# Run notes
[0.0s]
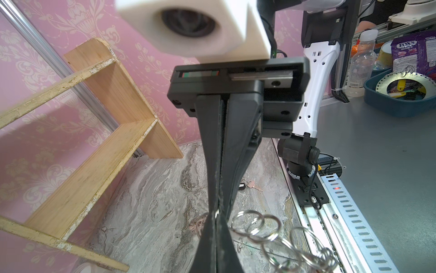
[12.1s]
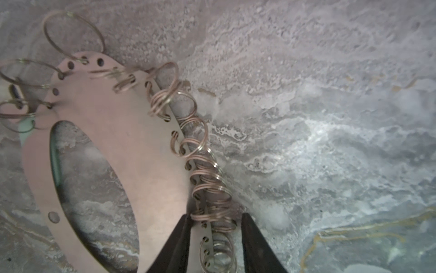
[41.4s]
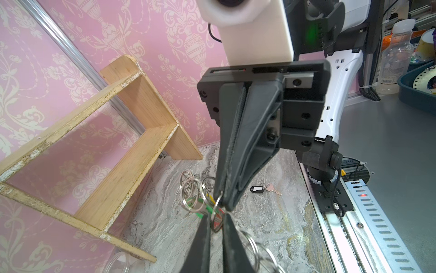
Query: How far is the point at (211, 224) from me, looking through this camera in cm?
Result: Maybe 9.1 centimeters.
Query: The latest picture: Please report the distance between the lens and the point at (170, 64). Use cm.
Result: About 62.5 centimeters.
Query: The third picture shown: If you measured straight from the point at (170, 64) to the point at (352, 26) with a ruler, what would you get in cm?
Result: They're about 56.2 centimeters apart.
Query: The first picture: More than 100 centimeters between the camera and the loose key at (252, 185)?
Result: no
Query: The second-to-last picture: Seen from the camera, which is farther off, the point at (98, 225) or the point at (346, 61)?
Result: The point at (98, 225) is more distant.
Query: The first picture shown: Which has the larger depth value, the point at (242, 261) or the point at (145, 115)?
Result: It would be the point at (145, 115).
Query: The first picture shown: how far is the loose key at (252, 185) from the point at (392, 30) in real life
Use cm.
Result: Approximately 105.7 centimeters.
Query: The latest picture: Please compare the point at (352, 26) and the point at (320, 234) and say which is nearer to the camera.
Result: The point at (352, 26) is closer to the camera.
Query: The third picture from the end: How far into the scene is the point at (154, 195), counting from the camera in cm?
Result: 59.4 centimeters from the camera.
